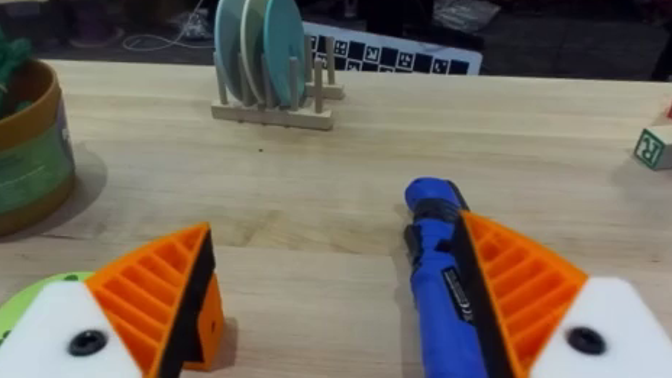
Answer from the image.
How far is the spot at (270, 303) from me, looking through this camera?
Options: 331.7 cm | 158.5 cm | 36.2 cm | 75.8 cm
36.2 cm
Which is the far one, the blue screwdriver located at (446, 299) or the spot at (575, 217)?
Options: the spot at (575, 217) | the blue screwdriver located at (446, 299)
the spot at (575, 217)
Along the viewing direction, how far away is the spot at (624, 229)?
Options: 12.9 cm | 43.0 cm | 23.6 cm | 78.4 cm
43.0 cm
